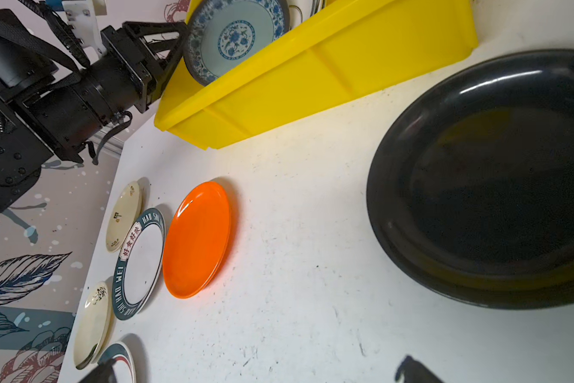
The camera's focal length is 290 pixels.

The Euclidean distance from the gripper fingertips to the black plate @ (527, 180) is 19.3 centimetres.
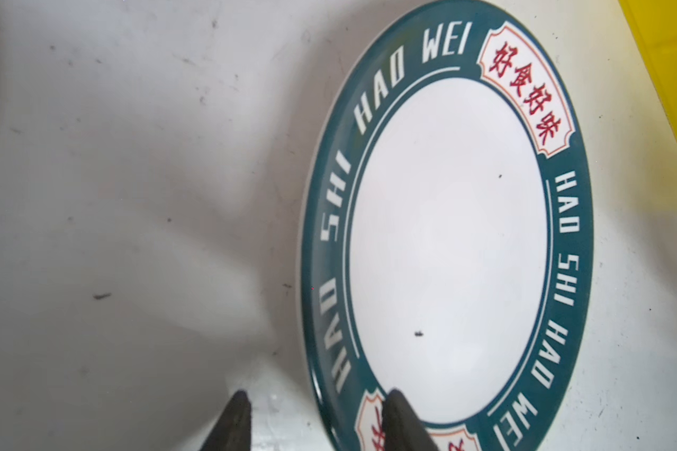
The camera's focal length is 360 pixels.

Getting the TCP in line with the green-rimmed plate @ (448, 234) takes 5.6 centimetres to the right and 1.0 centimetres up.
